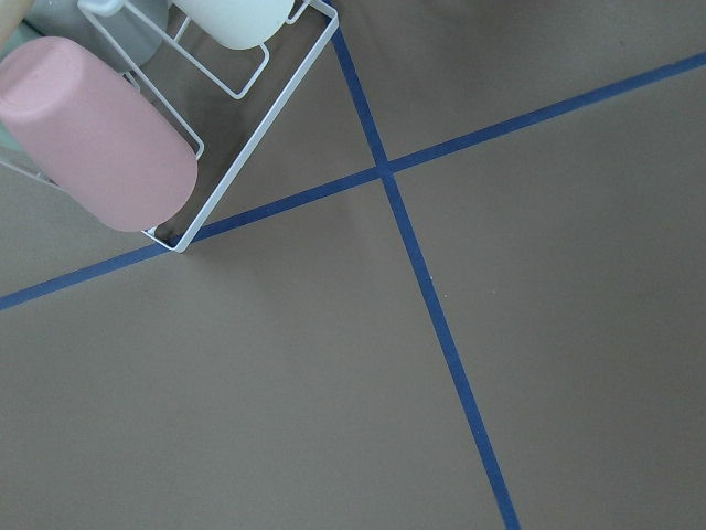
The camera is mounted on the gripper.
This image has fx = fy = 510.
Relative to the camera, pixel x=563, y=150 sits at a depth of 388 millimetres.
The segment joining pixel x=263, y=267 and pixel x=331, y=82 has a length of 156 millimetres.
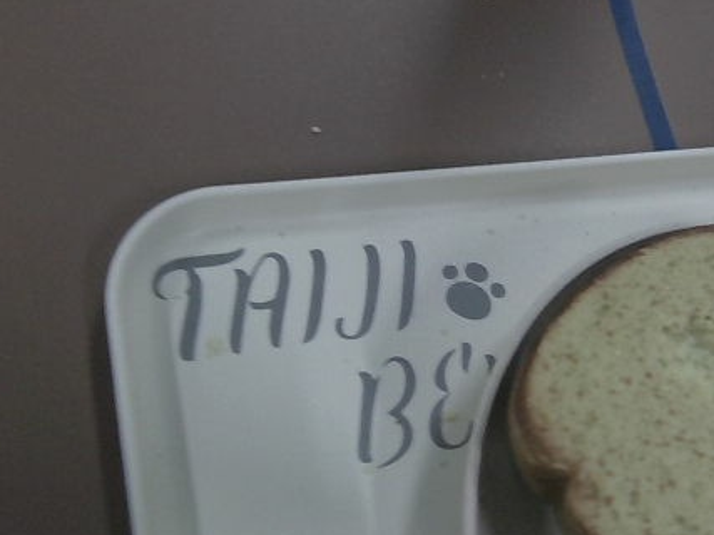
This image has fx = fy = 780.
Relative to the camera, pixel x=378, y=502 sits at a depth of 217 millimetres.
The segment joining pixel x=492, y=231 and pixel x=455, y=328 has a length of 37 millimetres.
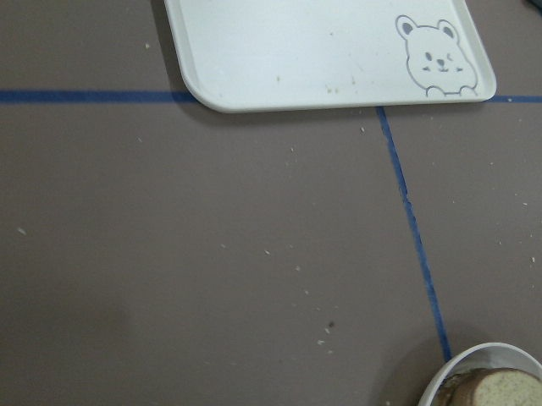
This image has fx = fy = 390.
Relative to the camera, pixel x=347, y=125 sits at a depth of 368 millimetres.
The segment joining pixel x=224, y=355 and pixel x=406, y=274 has a length of 181 millimetres.
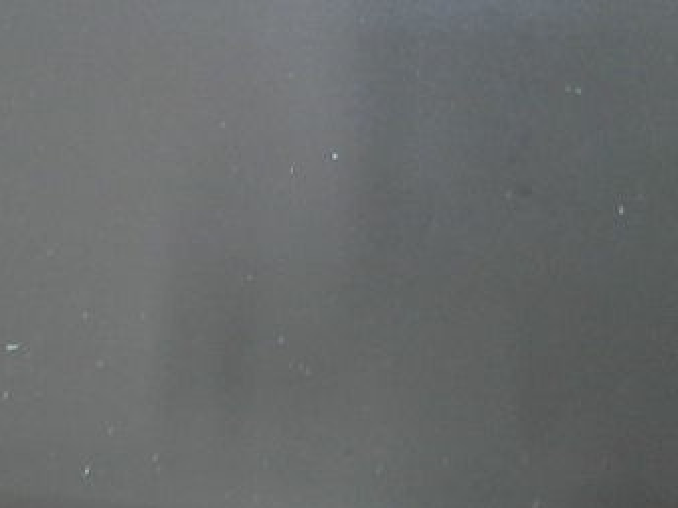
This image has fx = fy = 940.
Relative to the camera, pixel x=608, y=316 sits at a depth of 298 millimetres.
The segment joining pixel x=539, y=409 and pixel x=116, y=450 has a length of 137 millimetres.
